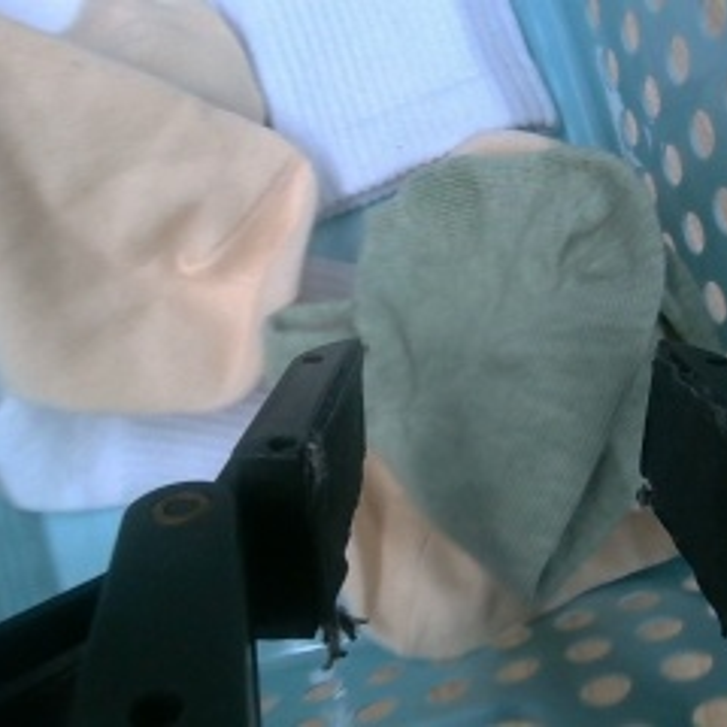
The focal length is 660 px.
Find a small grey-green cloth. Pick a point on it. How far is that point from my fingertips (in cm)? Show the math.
Where the fingertips would meet: pixel (492, 413), depth ≈ 11.2 cm
Small grey-green cloth: pixel (501, 310), depth ≈ 12.9 cm
Forward = object depth − fingertip depth = 12.9 − 11.2 = 1.7 cm
Right of the fingertips ≈ 0.3 cm
Down from the fingertips ≈ -1.9 cm
Straight-line distance = √(forward² + right² + down²) = √(1.7² + 0.3² + (-1.9)²) = 2.6 cm
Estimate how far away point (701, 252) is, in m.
0.14
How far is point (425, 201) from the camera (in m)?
0.14
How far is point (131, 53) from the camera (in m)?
0.15
